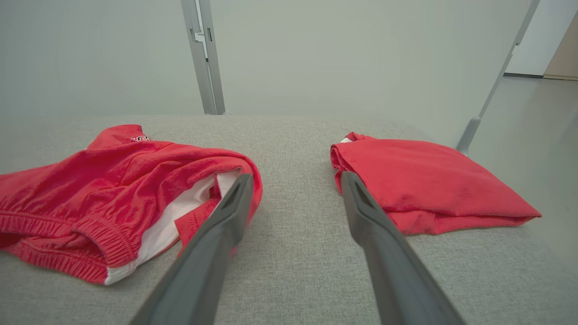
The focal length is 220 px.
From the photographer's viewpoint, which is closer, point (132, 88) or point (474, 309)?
point (474, 309)

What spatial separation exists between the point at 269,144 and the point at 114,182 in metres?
0.201

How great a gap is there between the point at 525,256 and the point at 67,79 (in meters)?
1.145

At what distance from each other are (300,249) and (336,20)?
67.3 centimetres

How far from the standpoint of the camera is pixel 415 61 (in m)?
0.710

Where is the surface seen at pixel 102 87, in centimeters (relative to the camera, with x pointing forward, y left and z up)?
(72.4, 61.9, 24.6)

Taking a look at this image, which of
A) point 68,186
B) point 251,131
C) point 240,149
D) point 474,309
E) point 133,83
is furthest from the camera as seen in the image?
point 133,83

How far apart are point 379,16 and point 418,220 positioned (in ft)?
2.153

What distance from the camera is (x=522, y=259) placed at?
20.7cm

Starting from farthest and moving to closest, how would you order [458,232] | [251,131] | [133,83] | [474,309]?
[133,83], [251,131], [458,232], [474,309]

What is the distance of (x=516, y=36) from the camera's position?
2.176 ft

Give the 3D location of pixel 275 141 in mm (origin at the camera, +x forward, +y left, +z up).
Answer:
(361, 19, 33)

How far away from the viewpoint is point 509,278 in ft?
0.627

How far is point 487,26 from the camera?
2.132 feet

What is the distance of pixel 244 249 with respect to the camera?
20.4cm

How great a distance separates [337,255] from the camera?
202 mm

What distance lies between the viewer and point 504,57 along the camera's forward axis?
0.701 m

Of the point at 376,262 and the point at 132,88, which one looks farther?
the point at 132,88

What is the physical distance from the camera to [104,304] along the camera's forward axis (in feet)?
0.543

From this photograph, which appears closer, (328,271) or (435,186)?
(328,271)

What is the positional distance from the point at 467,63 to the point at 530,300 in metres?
0.797

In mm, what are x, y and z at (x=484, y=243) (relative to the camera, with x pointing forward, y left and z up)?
(219, -201, -85)

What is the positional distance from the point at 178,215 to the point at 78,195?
0.093 meters
